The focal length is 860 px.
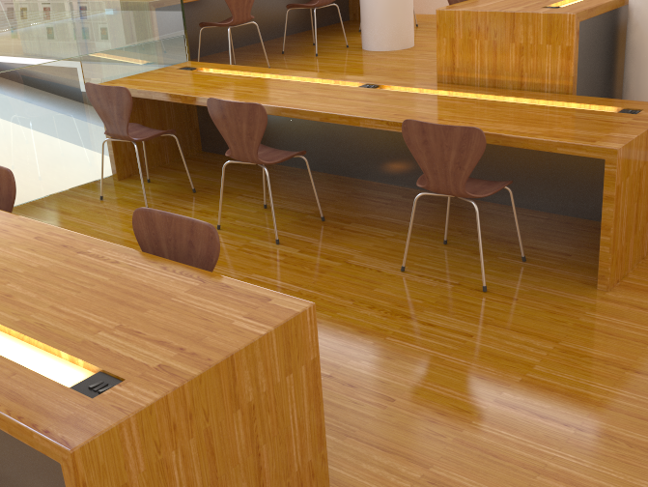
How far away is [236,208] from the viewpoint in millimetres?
4737

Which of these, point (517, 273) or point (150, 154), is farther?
point (150, 154)

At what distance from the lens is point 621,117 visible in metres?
3.67

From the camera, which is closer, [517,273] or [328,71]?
[517,273]

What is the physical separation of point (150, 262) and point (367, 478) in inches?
35.3

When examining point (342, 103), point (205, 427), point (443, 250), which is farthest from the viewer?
point (342, 103)

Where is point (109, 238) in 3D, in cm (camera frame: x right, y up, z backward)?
(-111, 3, -444)

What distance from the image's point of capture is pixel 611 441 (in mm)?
2567

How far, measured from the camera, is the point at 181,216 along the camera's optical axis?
8.58 feet

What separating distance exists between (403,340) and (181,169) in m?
2.71

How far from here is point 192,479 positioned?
196 cm

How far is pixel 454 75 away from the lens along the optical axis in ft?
14.8

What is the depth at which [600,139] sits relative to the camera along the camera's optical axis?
3.38m

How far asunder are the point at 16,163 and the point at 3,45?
7.31 feet

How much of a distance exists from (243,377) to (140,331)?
29 centimetres

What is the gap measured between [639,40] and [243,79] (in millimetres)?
2160

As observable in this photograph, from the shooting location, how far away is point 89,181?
17.5 ft

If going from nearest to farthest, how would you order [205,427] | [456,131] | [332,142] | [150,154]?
[205,427] < [456,131] < [332,142] < [150,154]

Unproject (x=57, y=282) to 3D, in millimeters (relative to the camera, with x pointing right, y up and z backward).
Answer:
(-757, -111, -2434)

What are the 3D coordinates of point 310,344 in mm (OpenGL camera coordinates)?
(-35, -262, -2218)

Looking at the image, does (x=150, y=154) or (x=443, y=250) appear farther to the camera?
(x=150, y=154)

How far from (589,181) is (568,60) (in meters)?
0.59

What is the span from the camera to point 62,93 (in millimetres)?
5086
